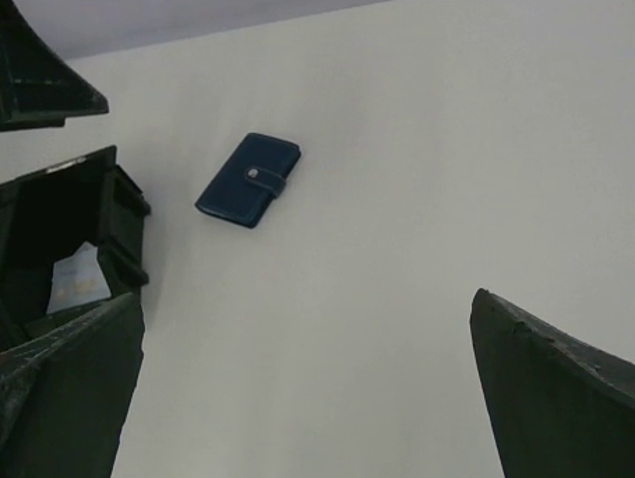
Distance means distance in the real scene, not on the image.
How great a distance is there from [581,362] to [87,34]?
2.892 ft

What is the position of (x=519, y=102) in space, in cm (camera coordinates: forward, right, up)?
(54.5, 20.4, 13.7)

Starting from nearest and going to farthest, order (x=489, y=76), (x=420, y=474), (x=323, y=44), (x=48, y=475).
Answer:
(x=48, y=475) → (x=420, y=474) → (x=489, y=76) → (x=323, y=44)

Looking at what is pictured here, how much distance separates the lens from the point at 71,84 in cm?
39.6

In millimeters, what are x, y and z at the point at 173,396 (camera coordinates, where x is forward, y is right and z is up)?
(475, -124, -136)

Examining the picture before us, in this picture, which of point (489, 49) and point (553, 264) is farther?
point (489, 49)

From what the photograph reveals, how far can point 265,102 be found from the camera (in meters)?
0.652

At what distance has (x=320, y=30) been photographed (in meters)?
0.701

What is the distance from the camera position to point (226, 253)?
545 mm

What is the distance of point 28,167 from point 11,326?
0.294 metres

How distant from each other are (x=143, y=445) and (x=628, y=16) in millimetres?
638

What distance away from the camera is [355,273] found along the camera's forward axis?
491mm

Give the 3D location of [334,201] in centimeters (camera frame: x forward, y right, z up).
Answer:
(54.2, 1.7, 3.7)

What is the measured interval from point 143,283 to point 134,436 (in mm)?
148

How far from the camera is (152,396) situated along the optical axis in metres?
0.481

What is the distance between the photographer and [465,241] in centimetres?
47.7

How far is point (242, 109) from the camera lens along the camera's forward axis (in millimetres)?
658

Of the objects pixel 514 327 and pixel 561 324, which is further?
pixel 561 324

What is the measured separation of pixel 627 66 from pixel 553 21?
104 millimetres

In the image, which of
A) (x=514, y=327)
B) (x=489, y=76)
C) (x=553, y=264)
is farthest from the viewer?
(x=489, y=76)

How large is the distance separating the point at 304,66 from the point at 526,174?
1.018ft

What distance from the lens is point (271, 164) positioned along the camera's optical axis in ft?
1.870
